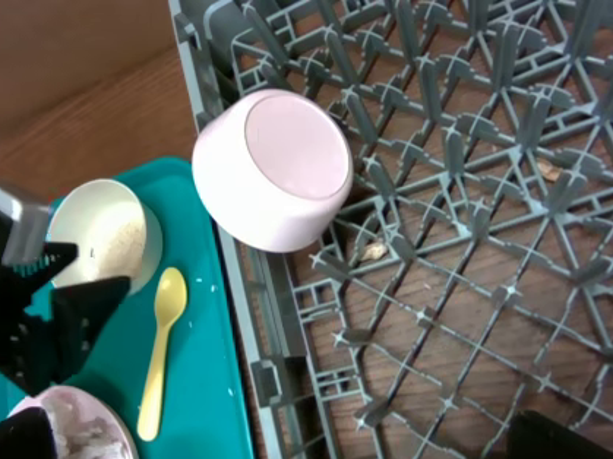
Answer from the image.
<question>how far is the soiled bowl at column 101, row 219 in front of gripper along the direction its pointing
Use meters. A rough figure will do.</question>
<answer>Approximately 0.38 m</answer>
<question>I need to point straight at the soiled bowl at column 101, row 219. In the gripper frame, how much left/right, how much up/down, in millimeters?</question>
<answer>183 mm left, 92 mm down</answer>
